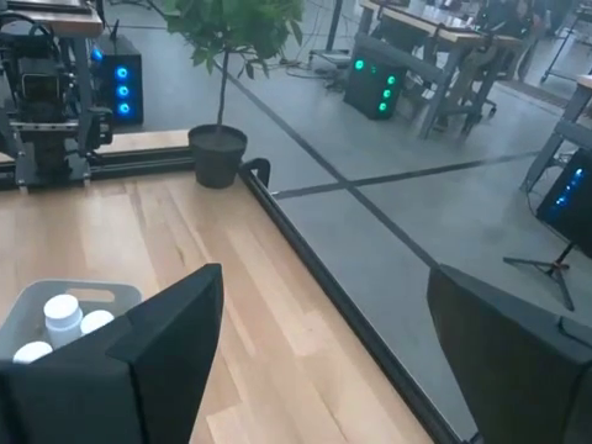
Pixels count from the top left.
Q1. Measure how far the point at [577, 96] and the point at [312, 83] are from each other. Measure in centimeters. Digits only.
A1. 242.2

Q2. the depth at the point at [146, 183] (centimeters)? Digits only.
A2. 81.4

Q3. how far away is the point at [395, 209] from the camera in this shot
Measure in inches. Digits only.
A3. 101.0

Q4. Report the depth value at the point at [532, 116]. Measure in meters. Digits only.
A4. 4.475

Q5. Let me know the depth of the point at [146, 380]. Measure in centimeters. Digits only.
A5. 6.5

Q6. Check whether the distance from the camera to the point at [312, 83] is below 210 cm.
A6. no

